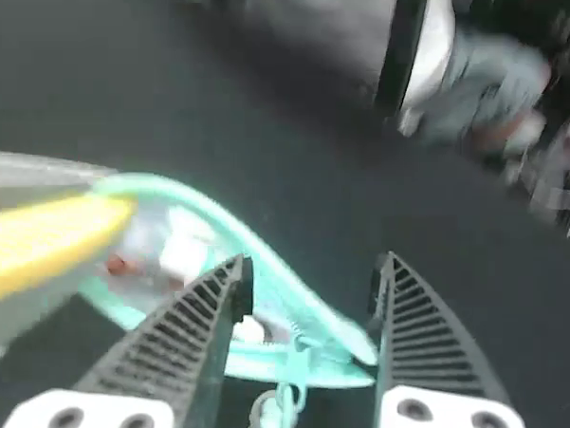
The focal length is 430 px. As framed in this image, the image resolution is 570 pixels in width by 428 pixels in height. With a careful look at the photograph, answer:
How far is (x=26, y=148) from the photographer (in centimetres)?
41.0

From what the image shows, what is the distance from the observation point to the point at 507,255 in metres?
0.407

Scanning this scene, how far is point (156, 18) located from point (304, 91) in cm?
22.0

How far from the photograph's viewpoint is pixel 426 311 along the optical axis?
11.1 centimetres

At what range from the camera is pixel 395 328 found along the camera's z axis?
4.18 inches

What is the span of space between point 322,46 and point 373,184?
0.434 meters

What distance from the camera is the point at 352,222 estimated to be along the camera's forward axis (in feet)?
1.339

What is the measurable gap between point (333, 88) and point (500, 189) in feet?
0.716

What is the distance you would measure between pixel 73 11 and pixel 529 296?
0.597 meters

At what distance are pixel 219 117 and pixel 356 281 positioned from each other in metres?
0.232

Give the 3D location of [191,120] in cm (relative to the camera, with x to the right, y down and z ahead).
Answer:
(-10.1, -10.0, 46.0)

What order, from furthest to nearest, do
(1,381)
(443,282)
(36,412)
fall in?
(443,282) > (1,381) > (36,412)

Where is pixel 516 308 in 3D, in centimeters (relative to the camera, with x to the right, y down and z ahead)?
(20.1, 8.2, 37.7)

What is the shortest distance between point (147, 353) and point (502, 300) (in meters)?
0.364

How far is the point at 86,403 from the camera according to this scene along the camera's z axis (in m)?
0.074

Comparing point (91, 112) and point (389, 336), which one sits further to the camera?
point (91, 112)

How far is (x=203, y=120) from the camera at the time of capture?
462mm

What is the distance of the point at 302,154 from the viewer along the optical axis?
1.481 ft

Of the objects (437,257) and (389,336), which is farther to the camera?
(437,257)

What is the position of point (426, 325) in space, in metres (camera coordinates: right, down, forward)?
(0.035, 0.027, 0.106)

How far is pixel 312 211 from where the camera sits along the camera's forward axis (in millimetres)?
411

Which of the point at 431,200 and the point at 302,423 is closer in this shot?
the point at 302,423

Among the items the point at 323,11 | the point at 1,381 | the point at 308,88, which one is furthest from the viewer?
the point at 323,11
